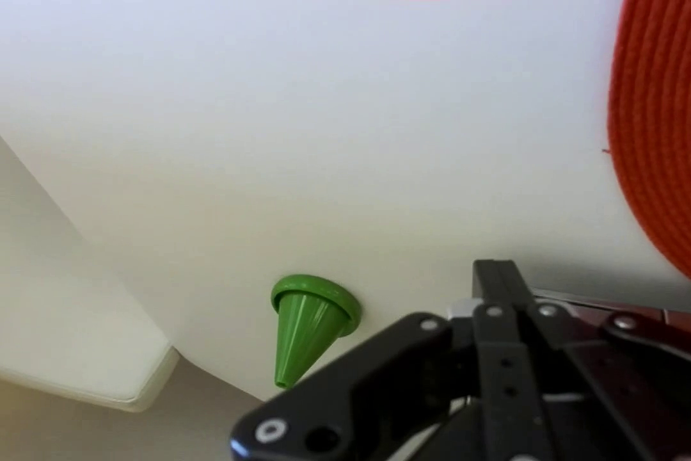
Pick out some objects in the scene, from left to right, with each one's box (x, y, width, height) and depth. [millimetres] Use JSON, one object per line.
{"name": "white chair", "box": [0, 140, 179, 272], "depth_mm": 504}
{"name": "green plastic cone", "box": [271, 275, 90, 114], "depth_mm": 330}

